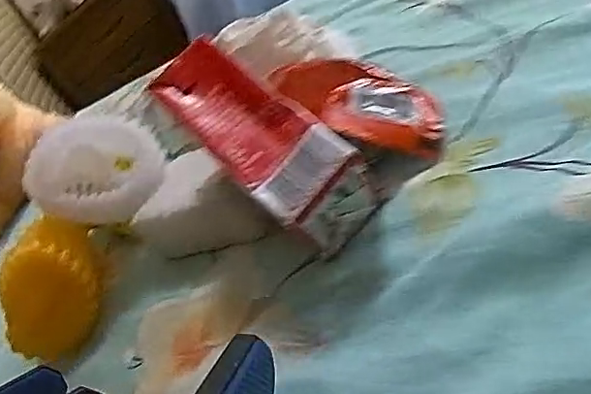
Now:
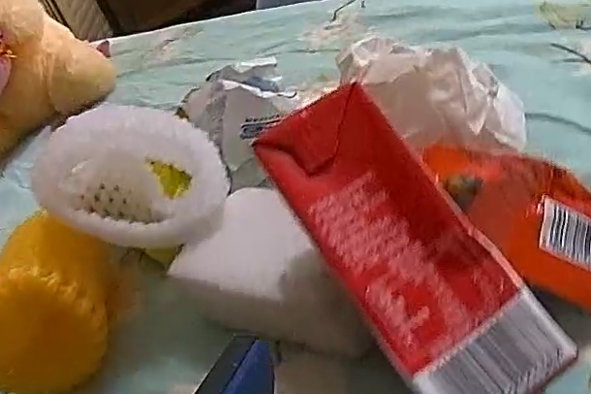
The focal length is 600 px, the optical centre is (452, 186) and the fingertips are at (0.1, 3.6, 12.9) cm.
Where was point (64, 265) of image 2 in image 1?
[57, 237]
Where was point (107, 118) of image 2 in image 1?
[69, 126]
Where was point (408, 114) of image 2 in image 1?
[265, 63]
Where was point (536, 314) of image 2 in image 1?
[327, 140]
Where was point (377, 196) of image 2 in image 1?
[225, 95]
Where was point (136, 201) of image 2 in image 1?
[99, 178]
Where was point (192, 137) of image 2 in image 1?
[131, 126]
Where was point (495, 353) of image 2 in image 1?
[303, 165]
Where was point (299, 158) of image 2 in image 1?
[176, 87]
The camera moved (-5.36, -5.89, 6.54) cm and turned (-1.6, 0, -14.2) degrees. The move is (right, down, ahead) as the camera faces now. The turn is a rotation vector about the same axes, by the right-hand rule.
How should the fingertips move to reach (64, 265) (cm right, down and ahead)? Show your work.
Match in image 1: (57, 237)
Lens distortion: too large to triangulate
Depth by eye ≈ 19.2 cm
Right of the camera ≈ -14.8 cm
Down from the camera ≈ 3.0 cm
Offset = (right, down, depth) − fingertips = (-14.8, 3.0, 19.2) − (0.1, 3.6, 12.9) = (-14.9, -0.6, 6.3) cm
If I closed now, would that point be between the fingertips? no
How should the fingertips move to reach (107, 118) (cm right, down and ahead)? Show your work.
Match in image 1: (69, 126)
Lens distortion: too large to triangulate
Depth by eye ≈ 19.5 cm
Right of the camera ≈ -12.8 cm
Down from the camera ≈ -2.5 cm
Offset = (right, down, depth) − fingertips = (-12.8, -2.5, 19.5) − (0.1, 3.6, 12.9) = (-12.9, -6.1, 6.6) cm
If I closed now, would that point be between the fingertips? no
